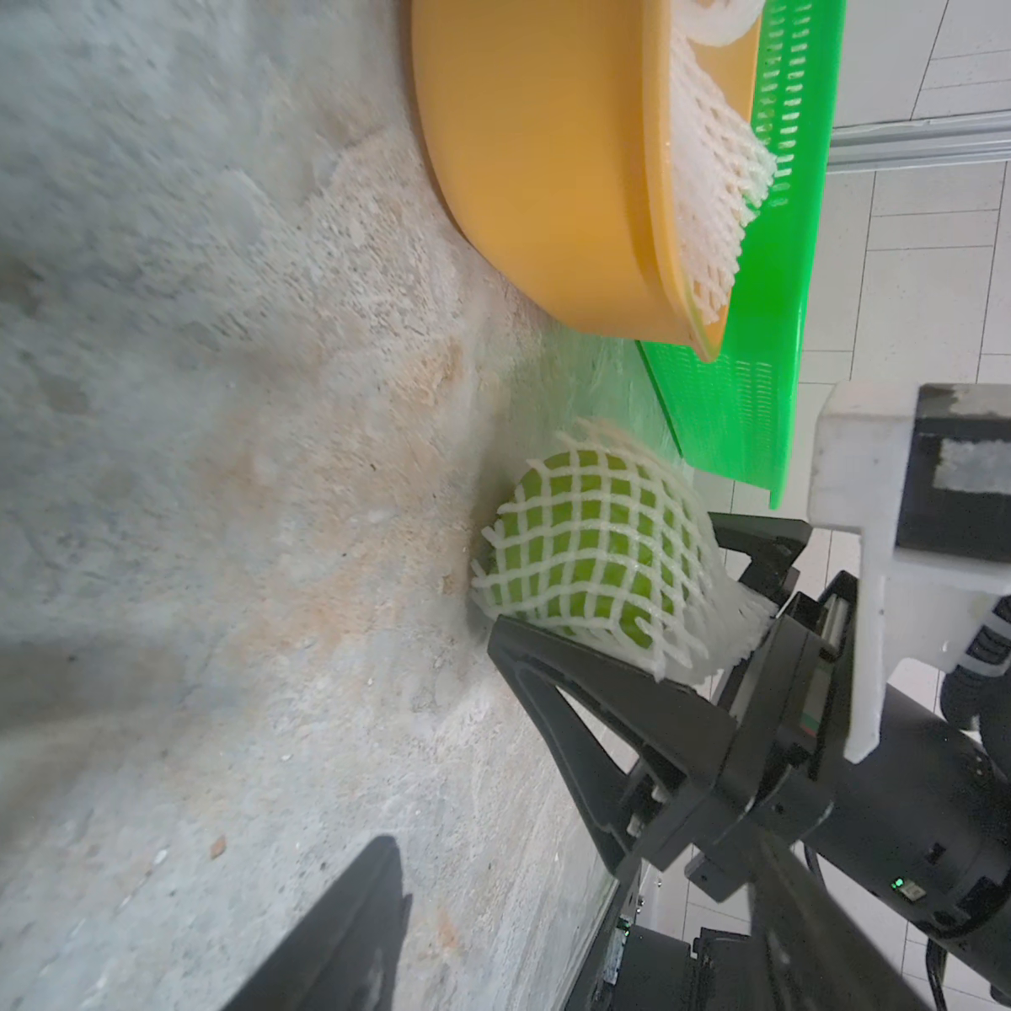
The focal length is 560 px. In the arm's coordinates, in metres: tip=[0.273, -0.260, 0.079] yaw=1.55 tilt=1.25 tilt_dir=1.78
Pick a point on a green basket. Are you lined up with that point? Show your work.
Green basket: at (730, 402)
Where the gripper would land, going straight down: (272, 766)
Gap right in the image ~ 0.311 m
Gap up in the image ~ 0.057 m
Image right, in the arm's axes = (cos(yaw), sin(yaw)) = (cos(1.55), sin(1.55)) = (0.021, 1.000)
Image up, in the arm's axes = (-sin(yaw), cos(yaw)) = (-1.000, 0.021)
Move = gap right * image right + gap up * image up = 0.311 * (0.021, 1.000) + 0.057 * (-1.000, 0.021) = (-0.050, 0.312) m
Target = tip + move = (0.273, -0.260) + (-0.050, 0.312) = (0.223, 0.052) m
Distance to move = sqrt((-0.050)**2 + 0.312**2) = 0.316 m
Lined up (within 0.02 m)? 0.316 >= 0.02, so no
